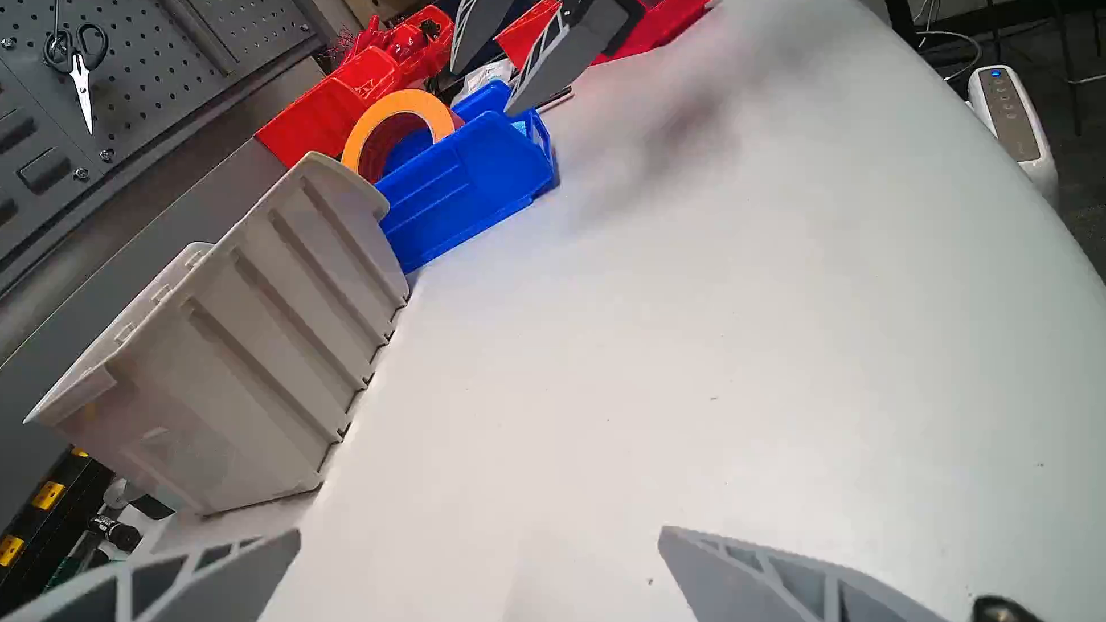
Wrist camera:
### Tell me how wide the beige box is.
23.4 centimetres.

